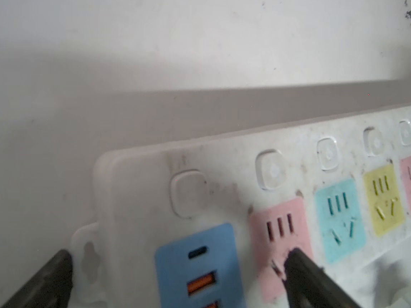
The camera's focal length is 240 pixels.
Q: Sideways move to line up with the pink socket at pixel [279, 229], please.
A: right: 1.7 inches
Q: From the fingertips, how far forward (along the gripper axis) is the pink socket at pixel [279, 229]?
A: 0.3 inches
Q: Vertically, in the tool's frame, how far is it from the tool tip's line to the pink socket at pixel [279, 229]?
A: up: 0.3 inches
